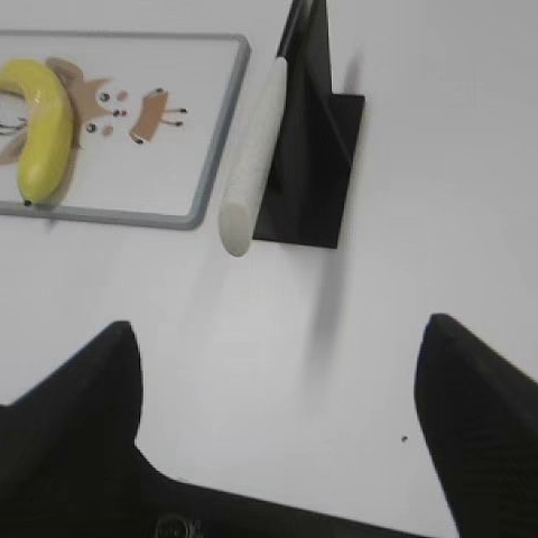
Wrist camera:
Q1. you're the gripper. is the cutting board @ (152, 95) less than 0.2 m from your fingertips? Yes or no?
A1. no

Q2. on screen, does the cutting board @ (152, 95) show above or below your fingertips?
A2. above

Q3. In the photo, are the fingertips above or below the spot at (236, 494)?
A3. above

